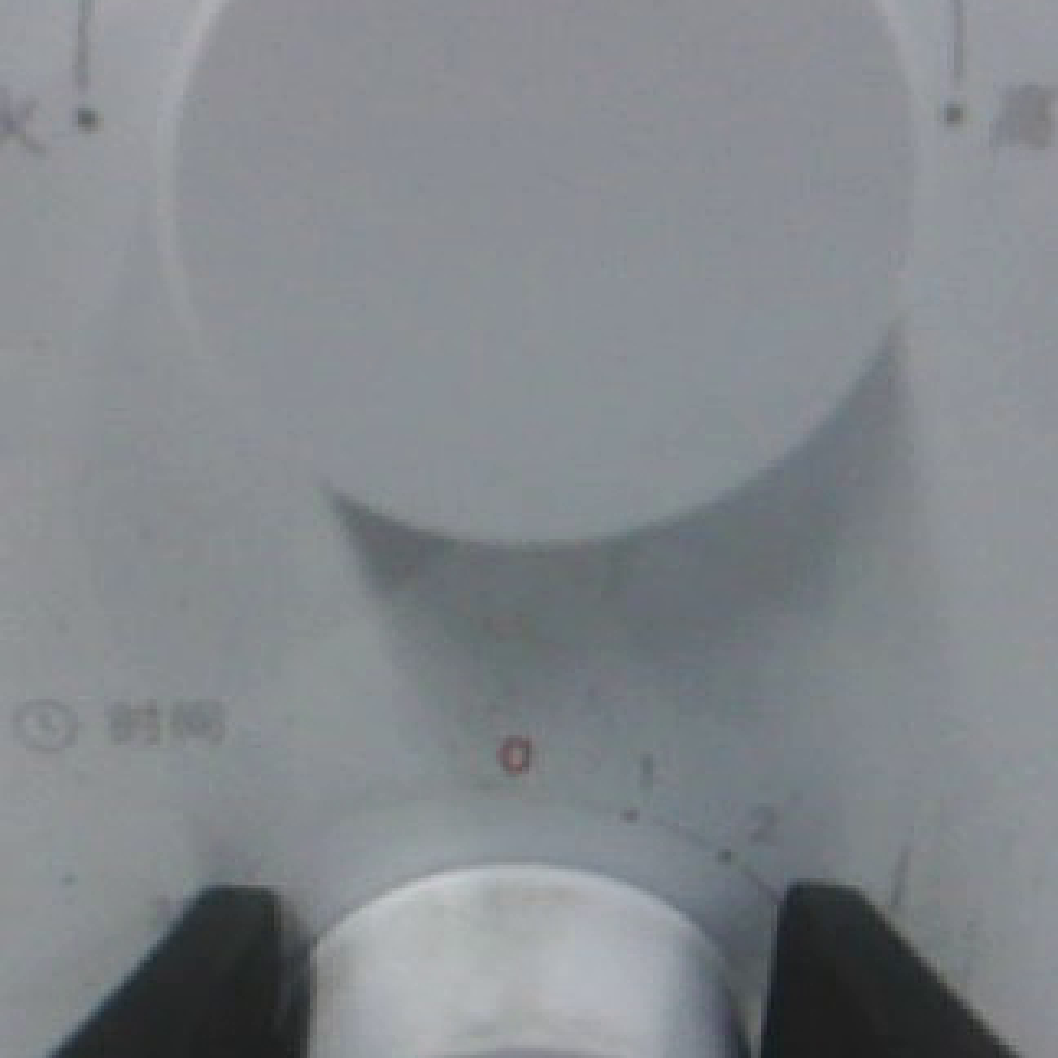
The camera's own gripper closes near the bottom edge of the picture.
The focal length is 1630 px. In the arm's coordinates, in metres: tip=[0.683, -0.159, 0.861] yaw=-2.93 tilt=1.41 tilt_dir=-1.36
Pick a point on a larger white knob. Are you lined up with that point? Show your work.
Larger white knob: at (540, 184)
Spot straight below the gripper: (526, 1009)
Gap right in the image ≈ 0.000 m
Gap up in the image ≈ -0.013 m, ignoring height (the point only appears above the landing spot because of the viewpoint)
Image right, in the arm's axes = (cos(yaw), sin(yaw)) = (cos(-2.93), sin(-2.93)) = (-0.978, -0.210)
Image up, in the arm's axes = (-sin(yaw), cos(yaw)) = (0.210, -0.978)
Move = gap right × image right + gap up × image up = 0.000 × (-0.978, -0.210) + (-0.013) × (0.210, -0.978) = (-0.003, 0.013) m
Target = tip + move = (0.683, -0.159) + (-0.003, 0.013) = (0.680, -0.146) m
Distance to move = √((-0.003)² + 0.013²) = 0.013 m
Lined up (within 0.02 m)? 0.013 < 0.02, so yes
